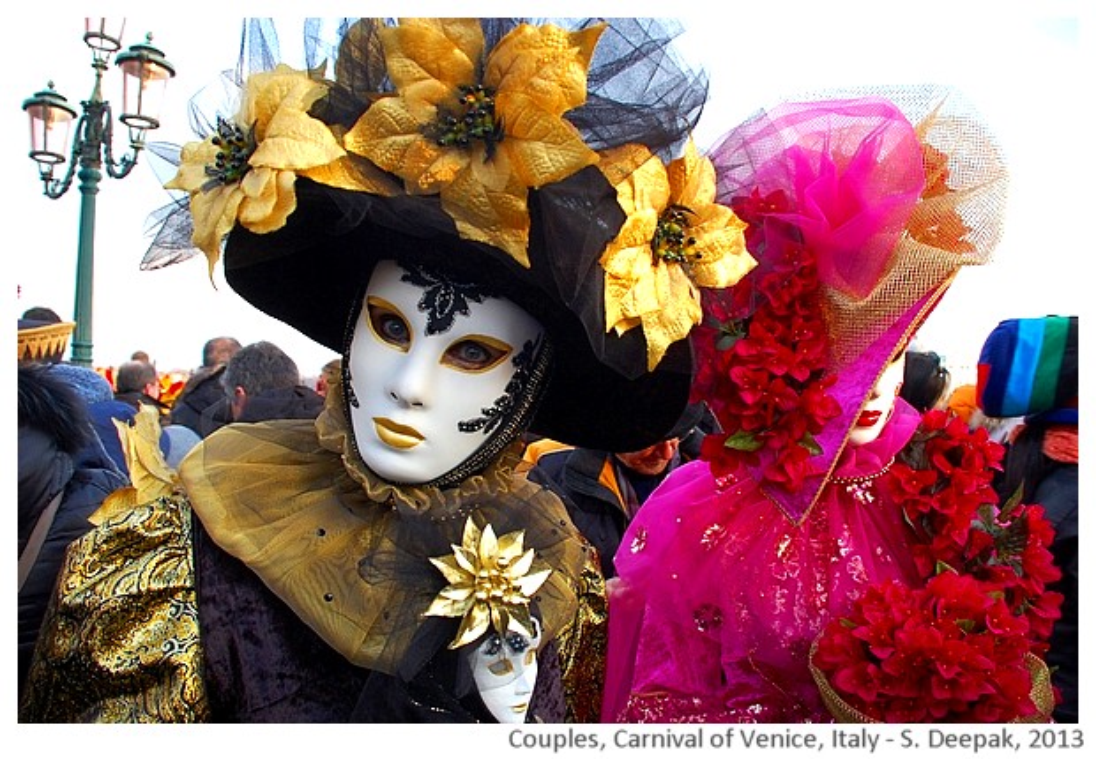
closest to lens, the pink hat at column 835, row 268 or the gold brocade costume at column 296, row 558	the gold brocade costume
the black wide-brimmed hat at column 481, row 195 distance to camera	1.32 metres
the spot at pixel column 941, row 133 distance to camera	1.63 metres
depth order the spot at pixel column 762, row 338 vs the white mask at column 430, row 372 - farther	the spot at pixel column 762, row 338
